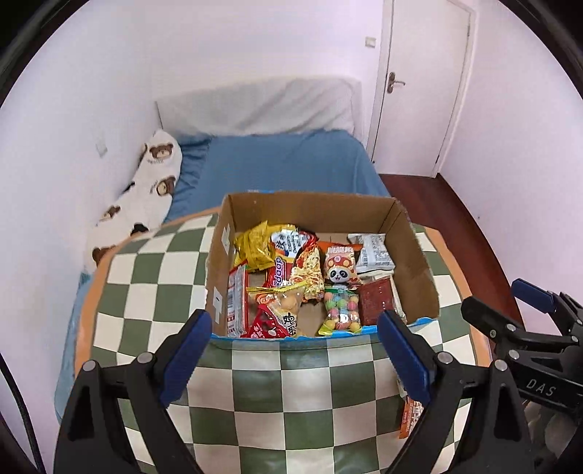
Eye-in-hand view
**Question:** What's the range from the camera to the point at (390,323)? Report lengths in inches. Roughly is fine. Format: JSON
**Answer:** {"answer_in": 4}

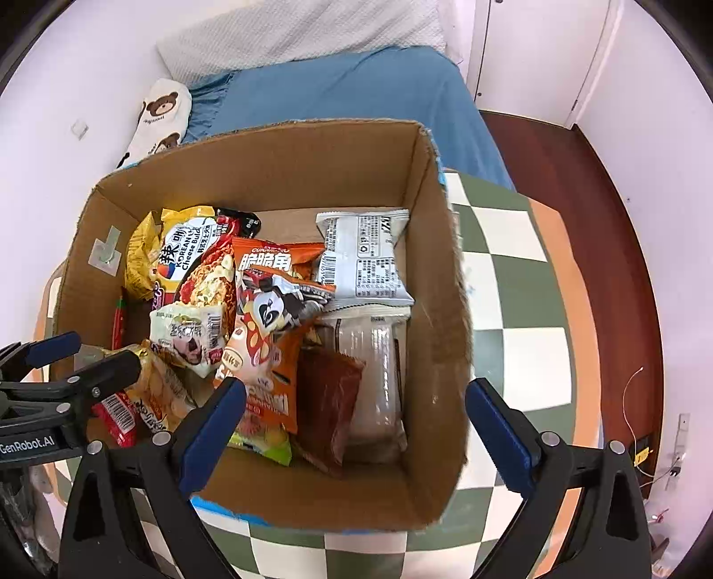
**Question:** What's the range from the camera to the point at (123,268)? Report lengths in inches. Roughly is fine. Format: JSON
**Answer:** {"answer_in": 9}

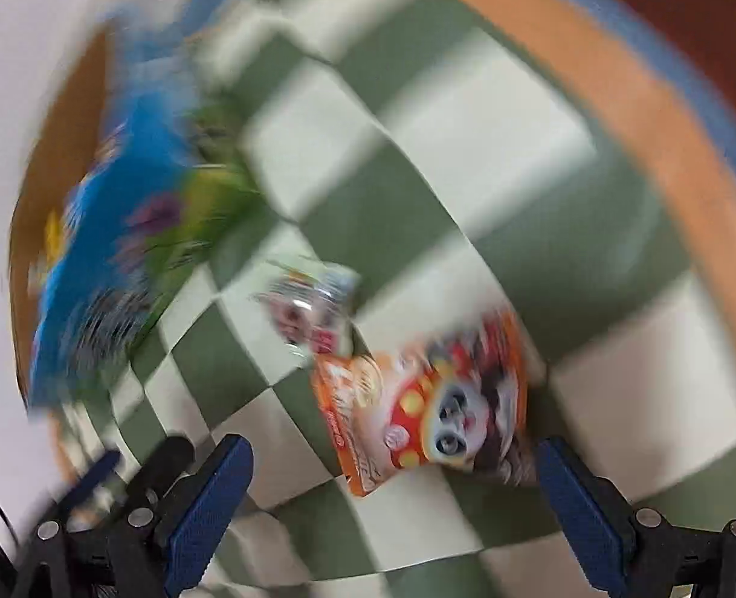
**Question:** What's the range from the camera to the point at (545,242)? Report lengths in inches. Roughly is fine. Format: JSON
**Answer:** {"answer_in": 6}

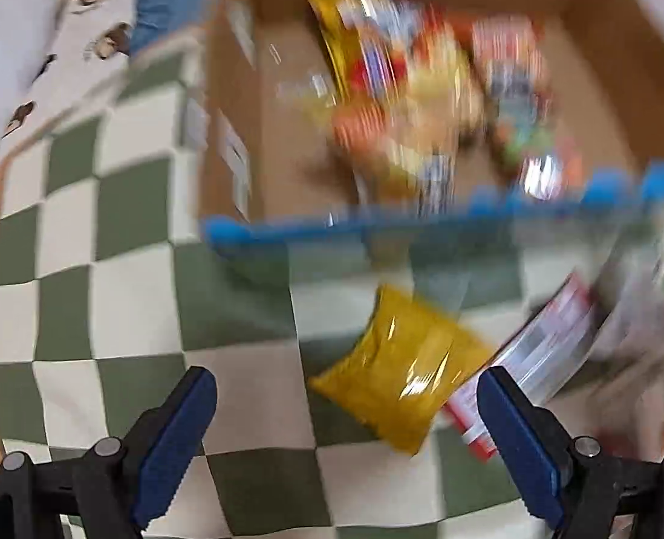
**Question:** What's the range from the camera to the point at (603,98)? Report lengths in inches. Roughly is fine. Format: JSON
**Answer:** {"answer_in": 9}

